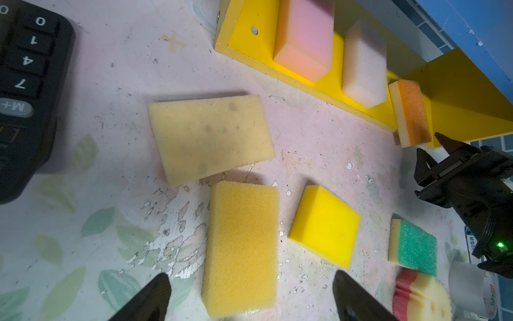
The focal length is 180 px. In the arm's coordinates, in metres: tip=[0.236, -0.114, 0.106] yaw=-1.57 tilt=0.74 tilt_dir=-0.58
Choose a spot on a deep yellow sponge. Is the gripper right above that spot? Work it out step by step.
Deep yellow sponge: at (241, 260)
Spot straight below the gripper: (208, 247)
Offset right in the picture: about 0.030 m
Offset up in the picture: about -0.013 m
Picture right, in the arm's axes = (cos(yaw), sin(yaw)) = (cos(-1.57), sin(-1.57)) = (0.001, -1.000)
Picture up, in the arm's axes = (-sin(yaw), cos(yaw)) = (1.000, 0.001)
Move = offset right * picture right + offset up * picture up = 0.030 * (0.001, -1.000) + (-0.013) * (1.000, 0.001) = (-0.013, -0.030) m
New position = tip + move = (0.236, -0.114) + (-0.013, -0.030) = (0.223, -0.144) m
Length of the move = sqrt((-0.013)^2 + (-0.030)^2) = 0.033 m
Lined up (within 0.02 m)? 0.033 >= 0.02, so no
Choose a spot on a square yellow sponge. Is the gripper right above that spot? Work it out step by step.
Square yellow sponge: at (326, 222)
Spot straight below the gripper: (208, 247)
Offset right in the picture: about 0.146 m
Offset up in the picture: about 0.013 m
Picture right, in the arm's axes = (cos(yaw), sin(yaw)) = (cos(-1.57), sin(-1.57)) = (0.001, -1.000)
Picture up, in the arm's axes = (-sin(yaw), cos(yaw)) = (1.000, 0.001)
Move = offset right * picture right + offset up * picture up = 0.146 * (0.001, -1.000) + 0.013 * (1.000, 0.001) = (0.013, -0.146) m
New position = tip + move = (0.236, -0.114) + (0.013, -0.146) = (0.249, -0.260) m
Length of the move = sqrt(0.013^2 + (-0.146)^2) = 0.147 m
Lined up (within 0.02 m)? 0.147 >= 0.02, so no
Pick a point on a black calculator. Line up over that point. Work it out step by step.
Black calculator: at (36, 32)
Spot straight below the gripper: (208, 247)
Offset right in the picture: about -0.128 m
Offset up in the picture: about 0.153 m
Picture right, in the arm's axes = (cos(yaw), sin(yaw)) = (cos(-1.57), sin(-1.57)) = (0.001, -1.000)
Picture up, in the arm's axes = (-sin(yaw), cos(yaw)) = (1.000, 0.001)
Move = offset right * picture right + offset up * picture up = -0.128 * (0.001, -1.000) + 0.153 * (1.000, 0.001) = (0.153, 0.128) m
New position = tip + move = (0.236, -0.114) + (0.153, 0.128) = (0.389, 0.014) m
Length of the move = sqrt(0.153^2 + 0.128^2) = 0.199 m
Lined up to begin with (within 0.02 m)? 0.199 >= 0.02, so no
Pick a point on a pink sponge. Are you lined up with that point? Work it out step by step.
Pink sponge: at (303, 45)
Spot straight below the gripper: (208, 247)
Offset right in the picture: about 0.099 m
Offset up in the picture: about 0.207 m
Picture right, in the arm's axes = (cos(yaw), sin(yaw)) = (cos(-1.57), sin(-1.57)) = (0.001, -1.000)
Picture up, in the arm's axes = (-sin(yaw), cos(yaw)) = (1.000, 0.001)
Move = offset right * picture right + offset up * picture up = 0.099 * (0.001, -1.000) + 0.207 * (1.000, 0.001) = (0.207, -0.099) m
New position = tip + move = (0.236, -0.114) + (0.207, -0.099) = (0.443, -0.213) m
Length of the move = sqrt(0.207^2 + (-0.099)^2) = 0.229 m
Lined up (within 0.02 m)? 0.229 >= 0.02, so no
